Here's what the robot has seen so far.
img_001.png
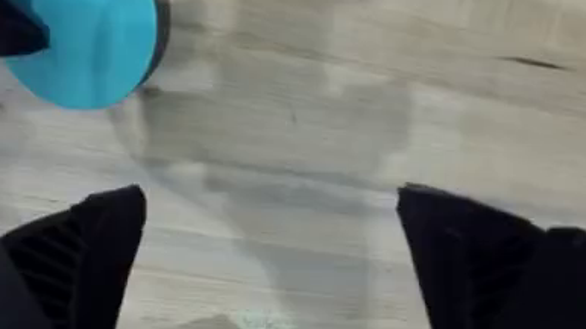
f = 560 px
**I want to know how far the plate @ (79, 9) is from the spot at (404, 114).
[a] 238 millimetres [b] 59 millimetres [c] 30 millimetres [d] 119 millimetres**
[a] 238 millimetres

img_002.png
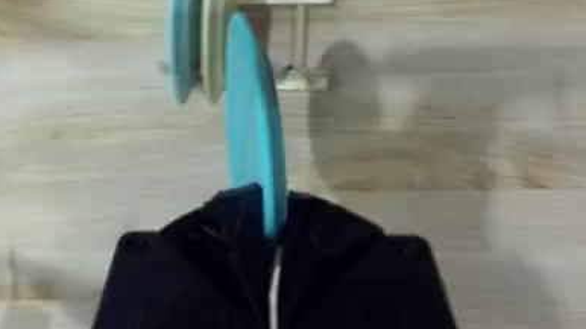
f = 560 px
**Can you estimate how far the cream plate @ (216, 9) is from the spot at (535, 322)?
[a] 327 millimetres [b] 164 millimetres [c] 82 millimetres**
[a] 327 millimetres

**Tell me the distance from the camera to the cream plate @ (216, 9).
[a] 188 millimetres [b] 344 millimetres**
[b] 344 millimetres

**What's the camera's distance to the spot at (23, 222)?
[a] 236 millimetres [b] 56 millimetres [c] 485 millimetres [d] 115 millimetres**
[c] 485 millimetres

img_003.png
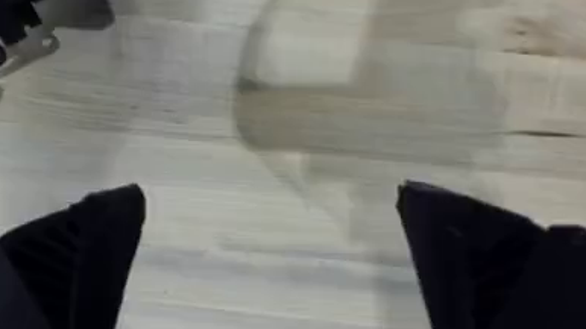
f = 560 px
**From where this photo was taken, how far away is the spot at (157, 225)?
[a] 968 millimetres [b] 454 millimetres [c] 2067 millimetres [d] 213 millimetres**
[b] 454 millimetres

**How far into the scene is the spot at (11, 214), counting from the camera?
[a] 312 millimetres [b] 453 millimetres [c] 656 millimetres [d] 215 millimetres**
[b] 453 millimetres

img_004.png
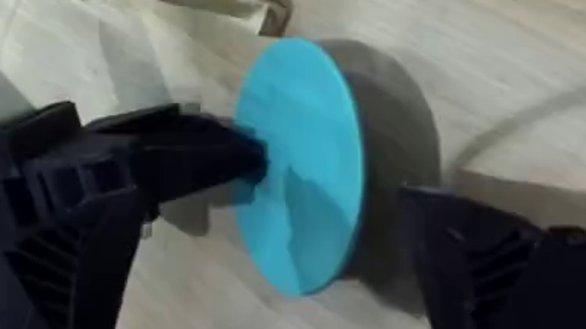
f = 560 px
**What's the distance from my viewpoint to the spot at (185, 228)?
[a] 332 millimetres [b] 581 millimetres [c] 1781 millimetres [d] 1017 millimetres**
[a] 332 millimetres

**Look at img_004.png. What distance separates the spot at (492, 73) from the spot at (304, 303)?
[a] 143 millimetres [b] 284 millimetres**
[a] 143 millimetres

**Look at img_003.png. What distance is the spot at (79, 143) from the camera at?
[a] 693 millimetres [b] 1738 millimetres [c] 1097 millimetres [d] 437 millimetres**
[d] 437 millimetres

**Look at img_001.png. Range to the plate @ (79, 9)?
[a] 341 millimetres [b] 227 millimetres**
[a] 341 millimetres

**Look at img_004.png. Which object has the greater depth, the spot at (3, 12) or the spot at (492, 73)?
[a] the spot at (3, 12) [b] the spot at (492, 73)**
[a] the spot at (3, 12)

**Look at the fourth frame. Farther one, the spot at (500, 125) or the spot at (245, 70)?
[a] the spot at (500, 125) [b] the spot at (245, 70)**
[b] the spot at (245, 70)

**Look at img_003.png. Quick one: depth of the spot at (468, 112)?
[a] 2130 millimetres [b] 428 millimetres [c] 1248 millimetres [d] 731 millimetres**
[b] 428 millimetres

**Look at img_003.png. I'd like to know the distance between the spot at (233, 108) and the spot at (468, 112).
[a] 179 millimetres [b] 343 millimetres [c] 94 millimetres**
[a] 179 millimetres

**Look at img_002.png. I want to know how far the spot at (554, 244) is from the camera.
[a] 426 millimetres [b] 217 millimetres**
[a] 426 millimetres

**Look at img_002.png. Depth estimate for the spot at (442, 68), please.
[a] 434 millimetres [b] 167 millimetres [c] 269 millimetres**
[a] 434 millimetres

